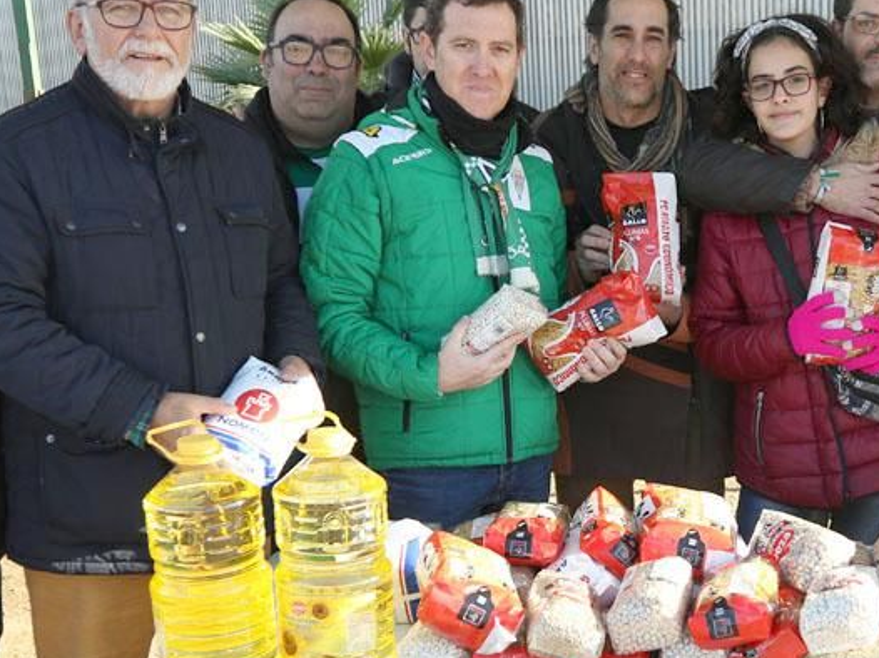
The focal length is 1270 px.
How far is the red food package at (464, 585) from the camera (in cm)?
226.0
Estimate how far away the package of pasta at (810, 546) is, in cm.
243.2
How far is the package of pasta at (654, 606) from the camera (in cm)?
224.2
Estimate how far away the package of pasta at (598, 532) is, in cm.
251.8
